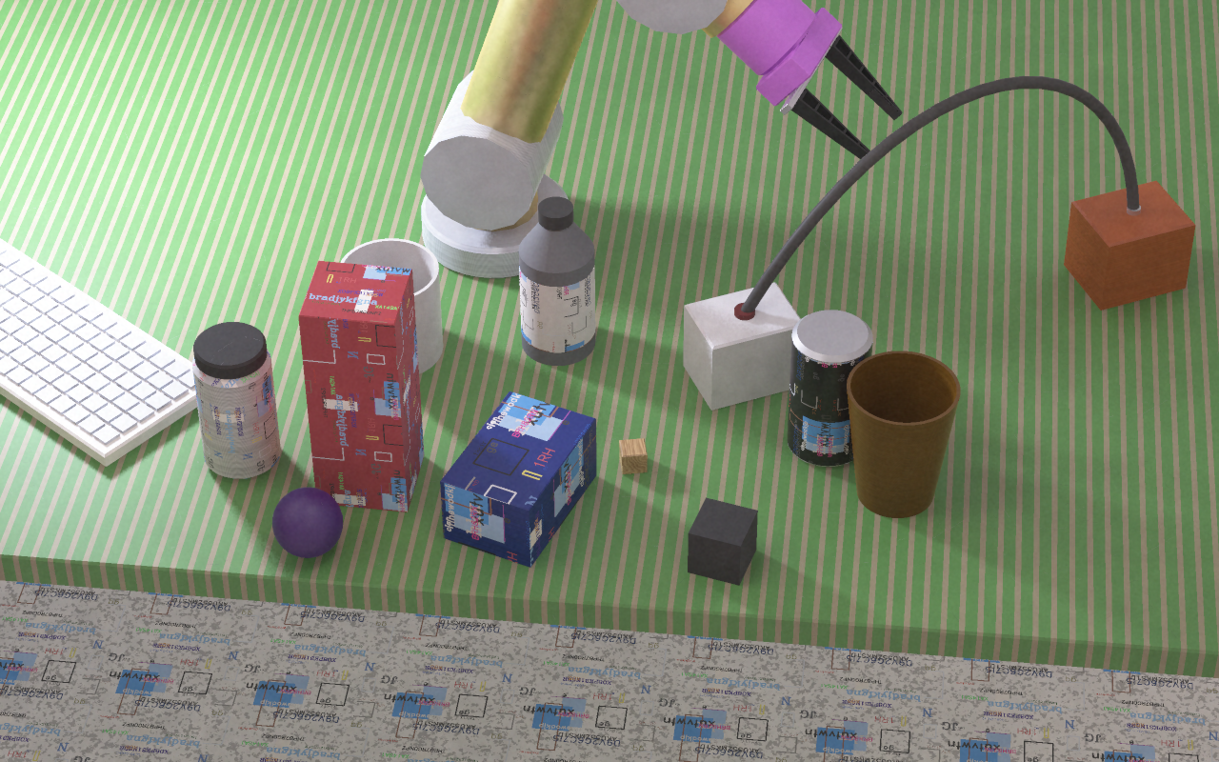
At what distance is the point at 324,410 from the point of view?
2.35 m

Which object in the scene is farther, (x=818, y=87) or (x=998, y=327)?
(x=818, y=87)

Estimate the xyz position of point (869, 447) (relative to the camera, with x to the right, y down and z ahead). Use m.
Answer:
(0.208, 0.053, 2.349)

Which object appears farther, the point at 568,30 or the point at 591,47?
the point at 591,47

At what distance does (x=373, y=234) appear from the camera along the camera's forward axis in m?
2.69

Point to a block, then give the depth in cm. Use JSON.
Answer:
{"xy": [633, 456], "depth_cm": 242.8}

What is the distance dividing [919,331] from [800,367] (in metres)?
0.23

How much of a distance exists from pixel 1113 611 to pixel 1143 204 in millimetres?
442

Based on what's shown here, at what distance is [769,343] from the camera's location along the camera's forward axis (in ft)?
8.12

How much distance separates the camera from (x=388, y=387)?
7.611 feet

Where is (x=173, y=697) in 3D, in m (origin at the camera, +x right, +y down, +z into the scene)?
(-0.522, 0.379, 3.517)

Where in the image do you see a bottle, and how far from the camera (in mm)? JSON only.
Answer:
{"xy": [557, 287], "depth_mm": 2489}

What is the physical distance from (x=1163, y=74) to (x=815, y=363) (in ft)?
2.25

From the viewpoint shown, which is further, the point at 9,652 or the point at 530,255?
the point at 9,652

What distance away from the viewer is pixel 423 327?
8.236 feet

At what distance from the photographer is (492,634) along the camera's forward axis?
141.46 inches

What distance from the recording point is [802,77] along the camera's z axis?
2.46m

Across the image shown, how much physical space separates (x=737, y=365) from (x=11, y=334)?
635 mm

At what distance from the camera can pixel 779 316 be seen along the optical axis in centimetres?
248.3
